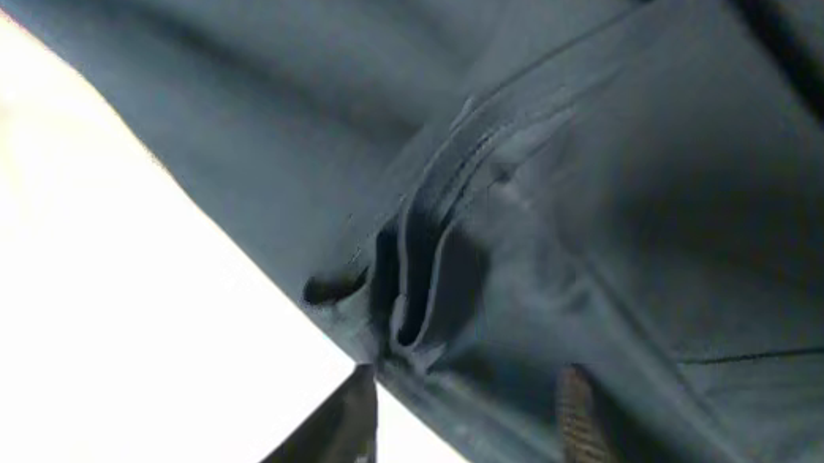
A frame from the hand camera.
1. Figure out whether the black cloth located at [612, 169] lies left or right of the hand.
right
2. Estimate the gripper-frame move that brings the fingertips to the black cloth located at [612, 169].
right 4.1 cm, then up 2.2 cm, then forward 7.0 cm
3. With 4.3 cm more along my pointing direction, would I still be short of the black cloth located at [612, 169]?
yes
